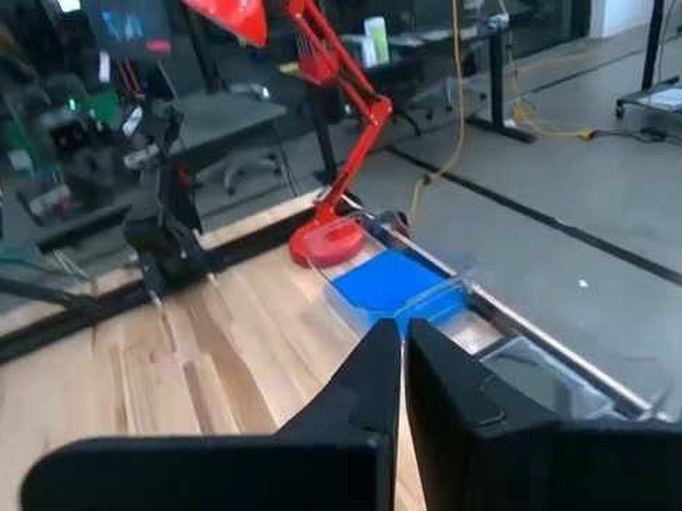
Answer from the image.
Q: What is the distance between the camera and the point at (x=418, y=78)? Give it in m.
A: 4.04
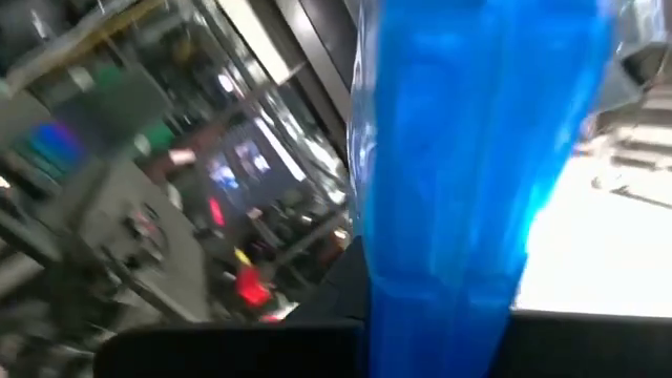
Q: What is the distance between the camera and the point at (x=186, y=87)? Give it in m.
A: 3.09
